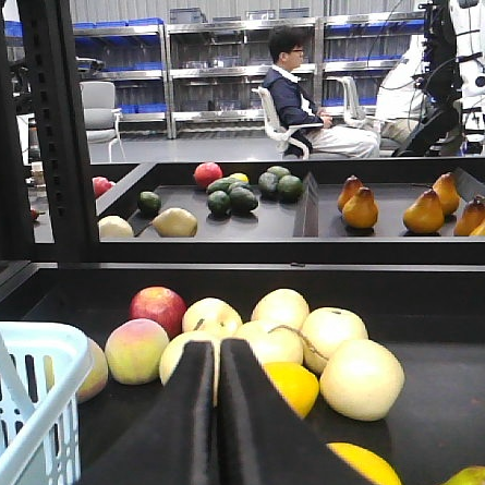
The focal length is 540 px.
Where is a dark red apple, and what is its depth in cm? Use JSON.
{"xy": [208, 171], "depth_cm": 149.3}
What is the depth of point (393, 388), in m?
0.53
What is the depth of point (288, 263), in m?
0.90
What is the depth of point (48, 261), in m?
0.94
